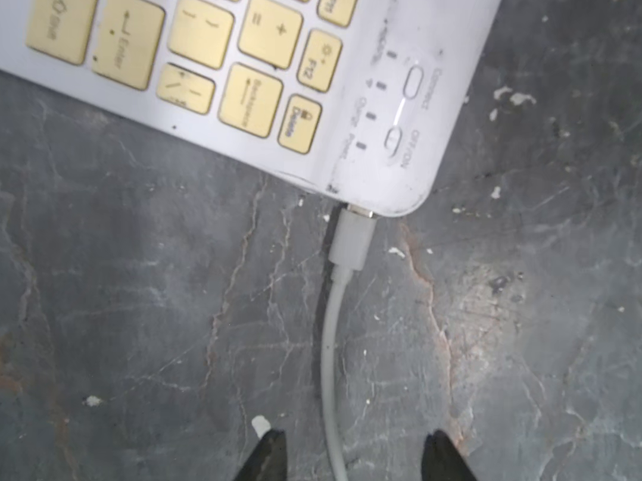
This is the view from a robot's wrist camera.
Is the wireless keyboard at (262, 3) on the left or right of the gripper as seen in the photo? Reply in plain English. For alignment with the wireless keyboard, the direction of travel is left.
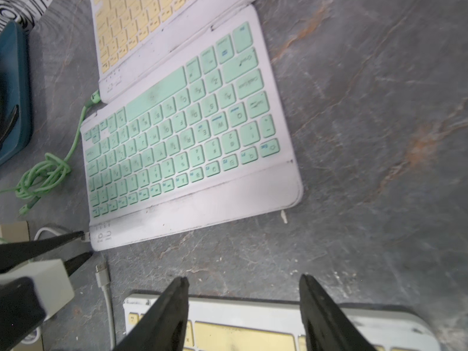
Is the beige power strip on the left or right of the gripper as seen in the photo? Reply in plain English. For alignment with the beige power strip, the direction of travel is left.
